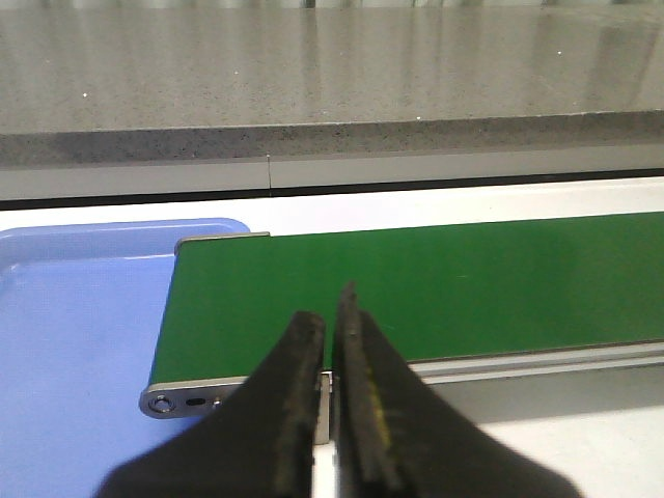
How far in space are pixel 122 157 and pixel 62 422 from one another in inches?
12.22

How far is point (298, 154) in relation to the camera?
0.600m

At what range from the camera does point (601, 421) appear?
37.4 centimetres

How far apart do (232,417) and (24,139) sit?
59.2cm

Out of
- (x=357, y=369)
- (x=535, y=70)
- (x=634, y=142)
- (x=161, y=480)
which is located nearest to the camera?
(x=161, y=480)

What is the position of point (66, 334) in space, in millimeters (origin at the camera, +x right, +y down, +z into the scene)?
(-224, 92, 433)

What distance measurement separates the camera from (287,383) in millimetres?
82

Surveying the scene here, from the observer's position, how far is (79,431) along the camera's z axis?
0.357 meters

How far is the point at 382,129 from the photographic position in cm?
59.0

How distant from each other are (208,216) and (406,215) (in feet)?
0.760

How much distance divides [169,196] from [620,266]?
19.04 inches

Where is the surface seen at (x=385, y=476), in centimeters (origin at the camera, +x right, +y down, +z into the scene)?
(0.6, 3.0, 6.2)

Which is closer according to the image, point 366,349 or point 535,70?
point 366,349

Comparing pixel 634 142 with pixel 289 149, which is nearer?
pixel 289 149

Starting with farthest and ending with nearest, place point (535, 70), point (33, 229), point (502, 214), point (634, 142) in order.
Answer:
1. point (535, 70)
2. point (634, 142)
3. point (502, 214)
4. point (33, 229)

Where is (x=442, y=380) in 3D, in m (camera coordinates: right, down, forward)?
(0.072, 0.102, 0.337)

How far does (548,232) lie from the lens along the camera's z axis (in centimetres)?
44.7

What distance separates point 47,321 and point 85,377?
3.30 inches

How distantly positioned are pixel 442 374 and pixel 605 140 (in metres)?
0.439

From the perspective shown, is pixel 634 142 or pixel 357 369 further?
pixel 634 142

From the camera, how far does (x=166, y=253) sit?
0.523 meters

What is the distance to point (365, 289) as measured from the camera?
386mm

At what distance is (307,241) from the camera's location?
438 millimetres
